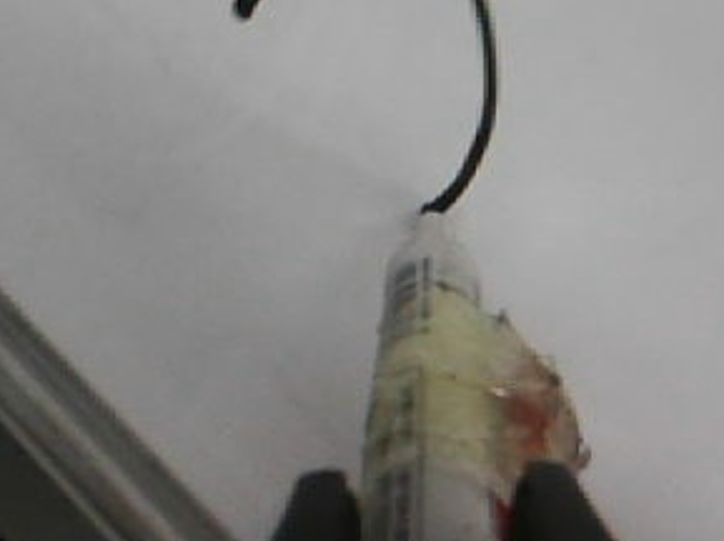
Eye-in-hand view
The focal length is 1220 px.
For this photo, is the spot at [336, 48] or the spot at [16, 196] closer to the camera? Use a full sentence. Looking at the spot at [336, 48] and the spot at [16, 196], the camera sits closer to the spot at [336, 48].
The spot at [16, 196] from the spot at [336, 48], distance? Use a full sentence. The distance of the spot at [16, 196] from the spot at [336, 48] is about 90 mm.
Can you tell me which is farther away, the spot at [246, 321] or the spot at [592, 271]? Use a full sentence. When the spot at [246, 321] and the spot at [592, 271] are compared by camera distance, the farther is the spot at [246, 321].
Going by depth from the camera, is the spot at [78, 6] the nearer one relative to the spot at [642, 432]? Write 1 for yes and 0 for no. 0
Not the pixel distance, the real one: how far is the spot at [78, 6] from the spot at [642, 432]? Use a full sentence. The direct distance between the spot at [78, 6] and the spot at [642, 432] works out to 136 mm.
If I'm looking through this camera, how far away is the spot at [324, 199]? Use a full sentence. The distance between the camera and the spot at [324, 199] comes out to 225 mm.
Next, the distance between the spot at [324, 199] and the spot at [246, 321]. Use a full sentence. A straight line from the spot at [324, 199] to the spot at [246, 321] would be 33 mm long.
